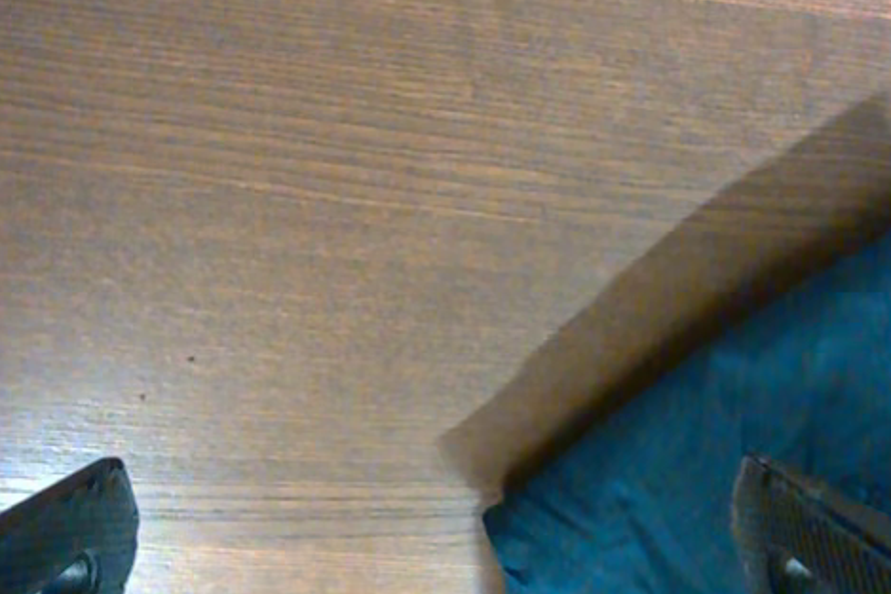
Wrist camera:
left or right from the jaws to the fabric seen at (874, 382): right
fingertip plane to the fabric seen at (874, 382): 5 inches
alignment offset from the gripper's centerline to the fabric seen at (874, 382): 7 inches right; 3 inches down
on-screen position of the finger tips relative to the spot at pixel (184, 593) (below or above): above
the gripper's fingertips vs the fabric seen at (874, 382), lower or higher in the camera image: lower
